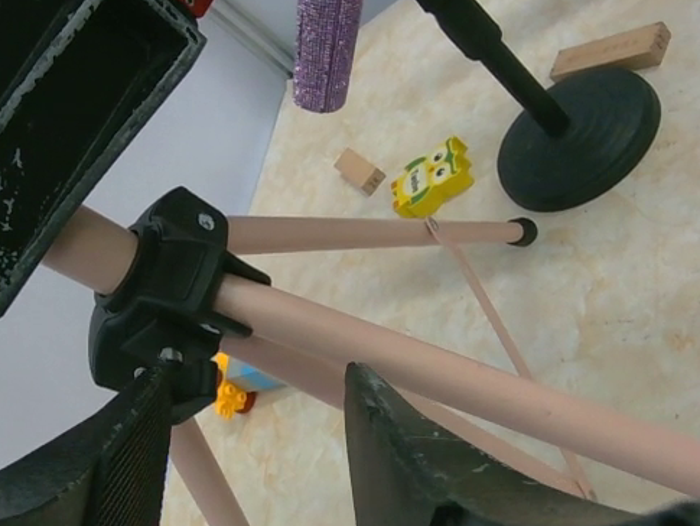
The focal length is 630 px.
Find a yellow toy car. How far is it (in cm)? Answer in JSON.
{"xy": [435, 179], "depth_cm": 51.5}
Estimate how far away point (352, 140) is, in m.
0.692
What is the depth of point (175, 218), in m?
0.171
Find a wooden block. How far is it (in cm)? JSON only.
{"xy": [634, 49], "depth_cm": 41.7}
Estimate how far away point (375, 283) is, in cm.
54.3
